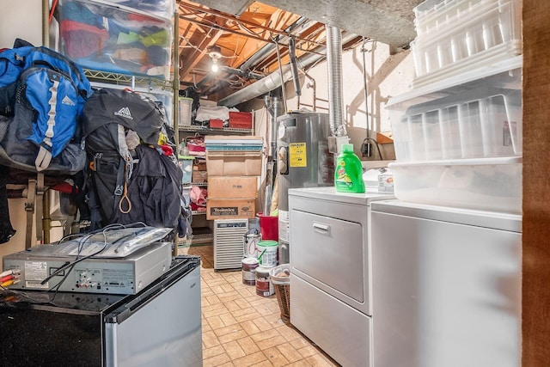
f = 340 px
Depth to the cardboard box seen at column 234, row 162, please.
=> 331 centimeters
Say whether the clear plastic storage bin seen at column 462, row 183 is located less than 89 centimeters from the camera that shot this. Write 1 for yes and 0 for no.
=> 0
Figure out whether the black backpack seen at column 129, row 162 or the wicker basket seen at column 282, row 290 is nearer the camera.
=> the black backpack
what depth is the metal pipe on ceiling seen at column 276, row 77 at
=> 330 centimeters
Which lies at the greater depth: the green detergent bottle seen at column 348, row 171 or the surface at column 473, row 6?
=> the green detergent bottle seen at column 348, row 171
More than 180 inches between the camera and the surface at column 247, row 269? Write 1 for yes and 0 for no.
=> 0
